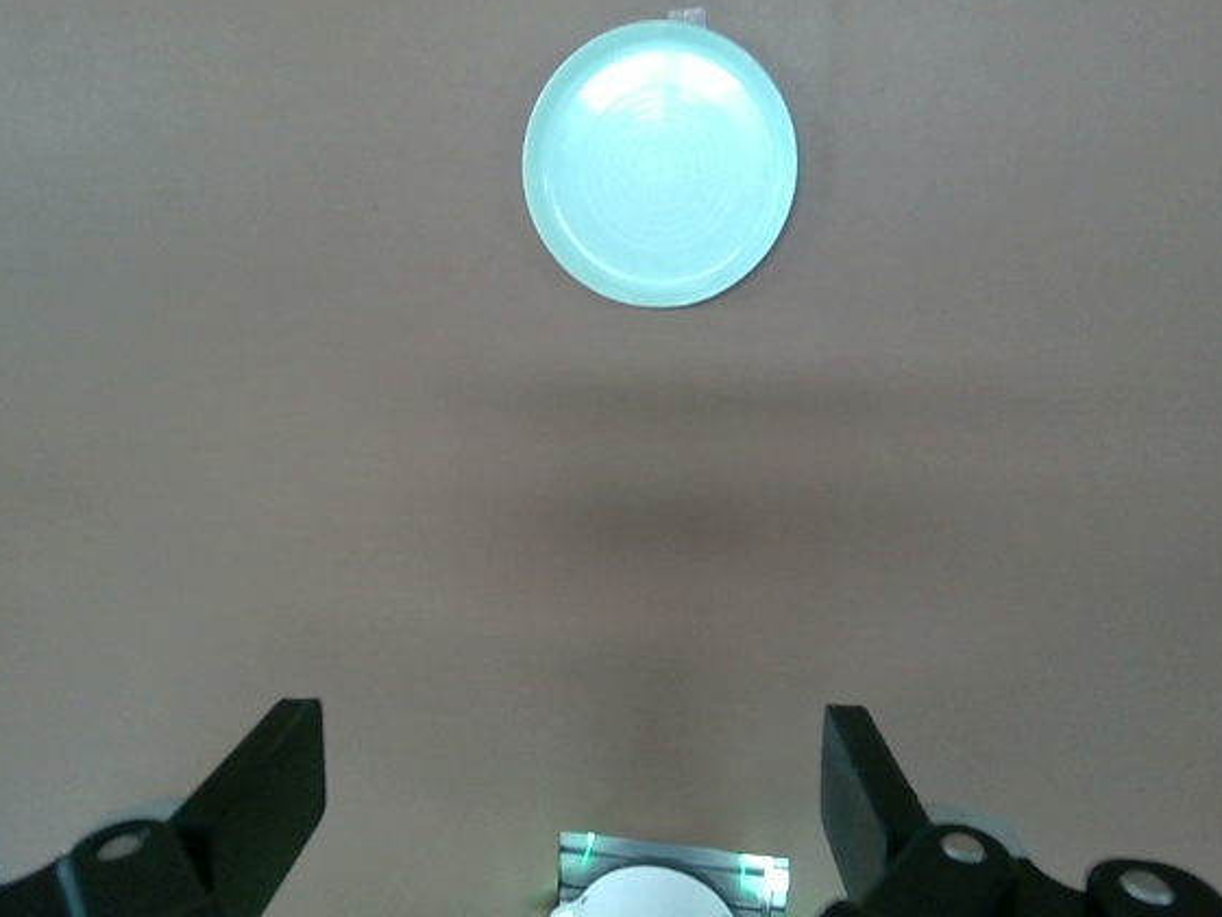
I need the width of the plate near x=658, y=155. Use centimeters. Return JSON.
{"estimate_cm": 18.6}
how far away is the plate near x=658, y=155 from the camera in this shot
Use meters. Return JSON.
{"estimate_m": 0.576}
